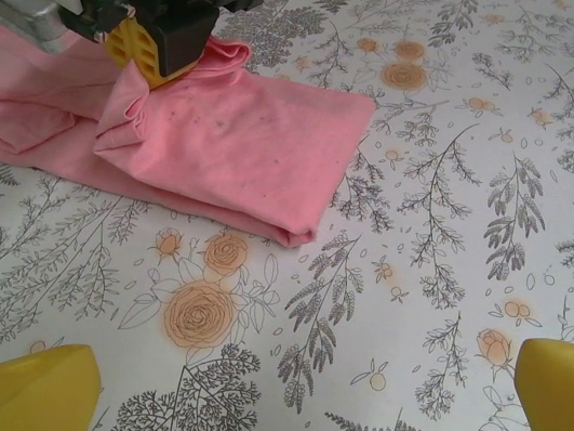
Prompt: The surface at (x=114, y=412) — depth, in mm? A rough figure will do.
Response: about 212 mm

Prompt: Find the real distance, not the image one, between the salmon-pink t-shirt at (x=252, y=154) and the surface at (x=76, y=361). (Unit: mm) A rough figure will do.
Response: about 195 mm

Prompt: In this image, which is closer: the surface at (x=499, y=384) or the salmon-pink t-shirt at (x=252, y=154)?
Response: the surface at (x=499, y=384)

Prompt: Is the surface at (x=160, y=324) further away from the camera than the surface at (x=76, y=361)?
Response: yep

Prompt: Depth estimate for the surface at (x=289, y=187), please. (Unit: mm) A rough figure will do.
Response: about 257 mm

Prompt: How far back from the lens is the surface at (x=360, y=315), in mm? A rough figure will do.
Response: about 234 mm

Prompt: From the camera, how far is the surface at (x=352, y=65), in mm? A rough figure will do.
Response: about 371 mm

